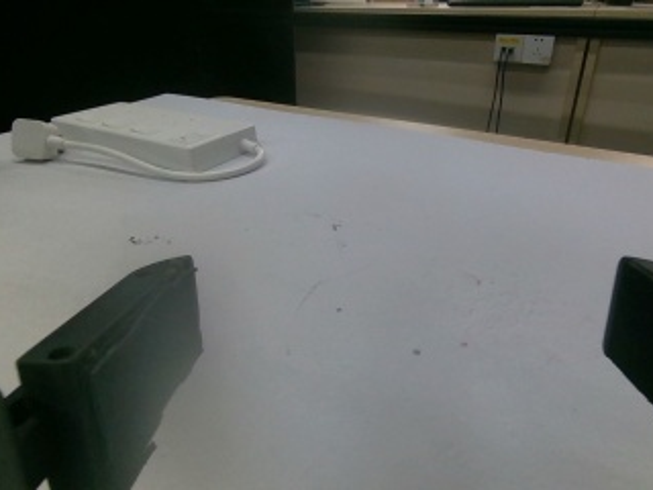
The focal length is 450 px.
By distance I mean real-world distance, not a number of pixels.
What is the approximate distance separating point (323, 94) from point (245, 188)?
150.4cm

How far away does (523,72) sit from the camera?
133.5 cm

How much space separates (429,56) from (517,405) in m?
1.506

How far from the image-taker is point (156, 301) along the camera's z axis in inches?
3.01

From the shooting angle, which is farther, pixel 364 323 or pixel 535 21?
pixel 535 21

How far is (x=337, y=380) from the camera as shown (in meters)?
0.181

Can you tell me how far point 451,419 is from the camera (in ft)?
0.525

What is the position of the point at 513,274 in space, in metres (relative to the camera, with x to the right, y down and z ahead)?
(0.102, 0.016, 0.235)

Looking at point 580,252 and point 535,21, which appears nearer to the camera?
point 580,252

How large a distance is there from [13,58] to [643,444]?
0.935 m

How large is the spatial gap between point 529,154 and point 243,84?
90.6cm

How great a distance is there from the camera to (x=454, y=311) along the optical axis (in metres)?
0.212

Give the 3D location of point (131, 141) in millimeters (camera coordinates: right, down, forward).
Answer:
(-177, -94, 418)

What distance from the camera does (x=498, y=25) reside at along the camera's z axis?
51.52 inches

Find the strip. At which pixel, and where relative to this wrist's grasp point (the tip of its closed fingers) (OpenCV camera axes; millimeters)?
(154, 133), offset (-174, -108, 306)

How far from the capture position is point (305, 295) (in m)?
0.232

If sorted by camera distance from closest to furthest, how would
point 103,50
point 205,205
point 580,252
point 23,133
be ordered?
point 580,252, point 205,205, point 23,133, point 103,50

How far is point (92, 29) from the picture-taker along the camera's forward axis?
838 mm
